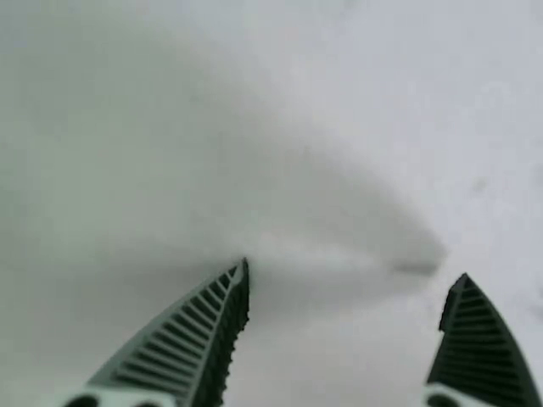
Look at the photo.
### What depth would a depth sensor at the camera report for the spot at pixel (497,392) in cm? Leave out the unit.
7.8

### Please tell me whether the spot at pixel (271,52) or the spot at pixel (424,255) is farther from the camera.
spot at pixel (424,255)

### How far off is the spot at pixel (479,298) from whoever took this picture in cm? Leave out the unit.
9.7

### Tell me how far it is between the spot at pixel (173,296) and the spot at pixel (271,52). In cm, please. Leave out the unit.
8.5

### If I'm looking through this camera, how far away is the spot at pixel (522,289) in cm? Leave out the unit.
13.4

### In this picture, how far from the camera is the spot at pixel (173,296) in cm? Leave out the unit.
13.2

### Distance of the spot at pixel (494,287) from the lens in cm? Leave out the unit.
13.3

